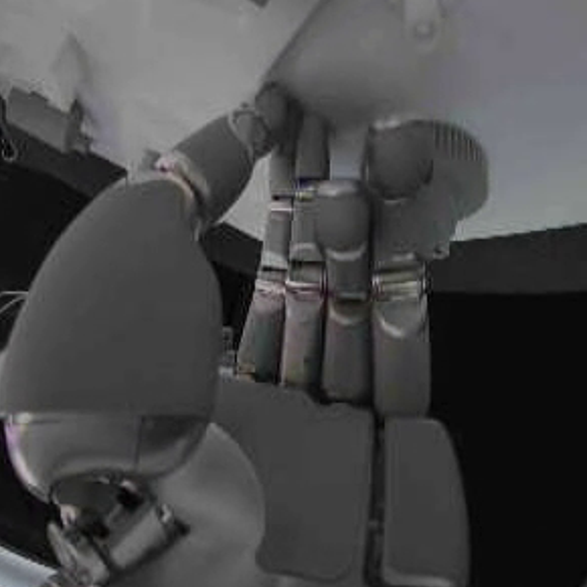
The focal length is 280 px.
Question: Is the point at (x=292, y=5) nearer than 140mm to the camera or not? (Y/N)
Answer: Y

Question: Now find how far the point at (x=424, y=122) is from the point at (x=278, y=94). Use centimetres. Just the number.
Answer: 5.7

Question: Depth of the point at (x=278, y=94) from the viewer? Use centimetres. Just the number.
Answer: 9.3

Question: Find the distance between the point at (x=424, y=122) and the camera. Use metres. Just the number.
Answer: 0.092

